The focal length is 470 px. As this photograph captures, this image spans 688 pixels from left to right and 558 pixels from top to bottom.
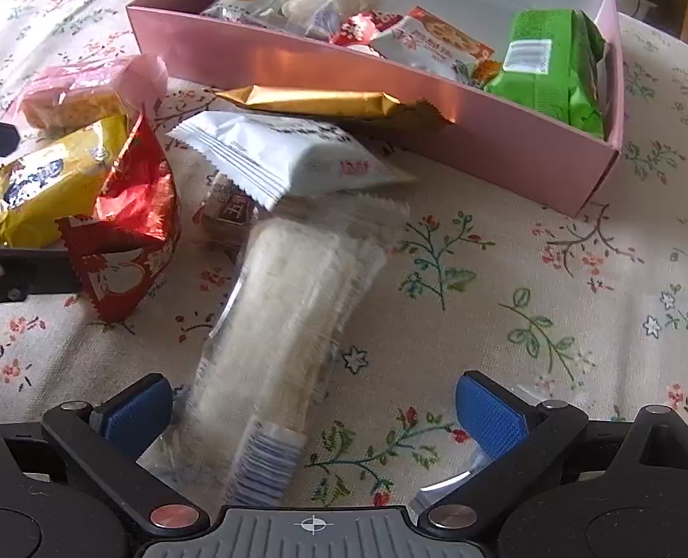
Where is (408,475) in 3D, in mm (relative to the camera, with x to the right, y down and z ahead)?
(21, 64, 144)

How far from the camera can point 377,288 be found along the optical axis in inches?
7.05

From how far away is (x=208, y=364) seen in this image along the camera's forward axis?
141 mm

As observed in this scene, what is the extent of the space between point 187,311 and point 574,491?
14.7cm

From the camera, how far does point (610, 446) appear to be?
7.8 centimetres

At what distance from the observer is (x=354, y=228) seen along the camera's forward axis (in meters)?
0.156

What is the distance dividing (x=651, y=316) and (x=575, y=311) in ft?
0.130

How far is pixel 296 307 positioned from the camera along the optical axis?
142 mm

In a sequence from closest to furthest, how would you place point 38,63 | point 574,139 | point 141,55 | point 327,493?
point 327,493 < point 574,139 < point 141,55 < point 38,63

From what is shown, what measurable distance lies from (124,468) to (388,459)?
0.324 ft

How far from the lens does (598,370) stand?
0.532ft

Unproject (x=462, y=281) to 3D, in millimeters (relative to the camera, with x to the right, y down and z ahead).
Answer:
(46, 1, 181)

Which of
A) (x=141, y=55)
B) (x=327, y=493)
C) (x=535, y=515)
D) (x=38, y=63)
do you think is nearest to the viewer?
(x=535, y=515)

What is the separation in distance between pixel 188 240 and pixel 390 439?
0.365 ft

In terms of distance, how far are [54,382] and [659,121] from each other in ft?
1.151

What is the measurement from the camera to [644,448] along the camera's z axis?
0.228 ft

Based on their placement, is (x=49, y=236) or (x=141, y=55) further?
(x=141, y=55)

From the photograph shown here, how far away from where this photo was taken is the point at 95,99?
0.652 ft

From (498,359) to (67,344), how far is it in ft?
0.533

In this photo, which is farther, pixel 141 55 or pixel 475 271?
pixel 141 55

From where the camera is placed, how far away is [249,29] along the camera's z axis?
0.190 meters

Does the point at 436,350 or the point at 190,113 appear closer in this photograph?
the point at 436,350

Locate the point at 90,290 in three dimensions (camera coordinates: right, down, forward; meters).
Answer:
(-0.086, 0.005, 0.144)
